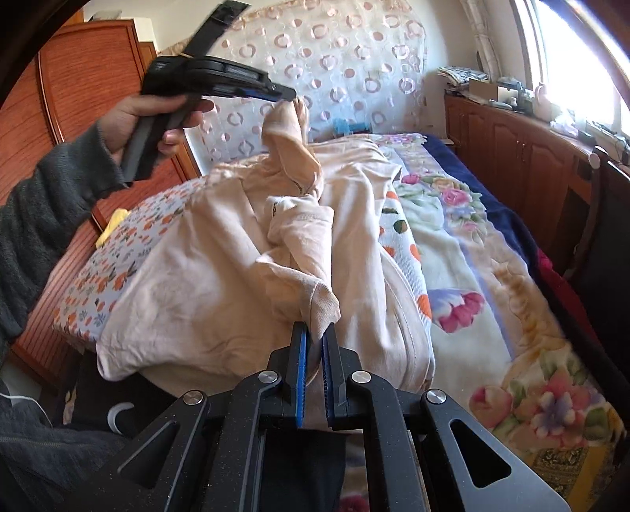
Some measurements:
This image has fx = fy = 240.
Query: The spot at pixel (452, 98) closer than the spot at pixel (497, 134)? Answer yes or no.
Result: no
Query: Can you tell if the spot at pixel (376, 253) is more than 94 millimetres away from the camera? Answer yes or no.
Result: yes
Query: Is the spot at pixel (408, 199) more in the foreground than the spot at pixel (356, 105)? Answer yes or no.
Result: yes
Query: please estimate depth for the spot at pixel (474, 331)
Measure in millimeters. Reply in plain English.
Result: The estimated depth of the spot at pixel (474, 331) from the camera is 378 millimetres.
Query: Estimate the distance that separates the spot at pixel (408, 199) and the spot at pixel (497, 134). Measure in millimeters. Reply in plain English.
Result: As the crow flies, the spot at pixel (408, 199) to the spot at pixel (497, 134) is 1057 millimetres.
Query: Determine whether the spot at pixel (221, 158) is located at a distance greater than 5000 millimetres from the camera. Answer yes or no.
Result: no
